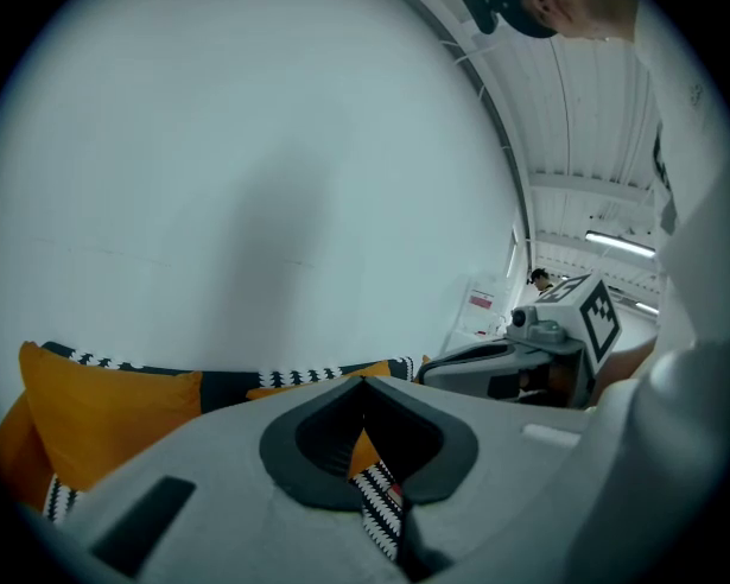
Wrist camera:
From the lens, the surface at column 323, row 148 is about 18 inches away.
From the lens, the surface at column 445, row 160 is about 31 inches away.
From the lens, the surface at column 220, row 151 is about 11 inches away.
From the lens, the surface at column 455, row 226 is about 39 inches away.
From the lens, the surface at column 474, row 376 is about 4 inches away.
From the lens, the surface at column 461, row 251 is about 43 inches away.
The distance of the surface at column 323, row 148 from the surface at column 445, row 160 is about 28 inches.
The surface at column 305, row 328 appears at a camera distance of 22 inches.
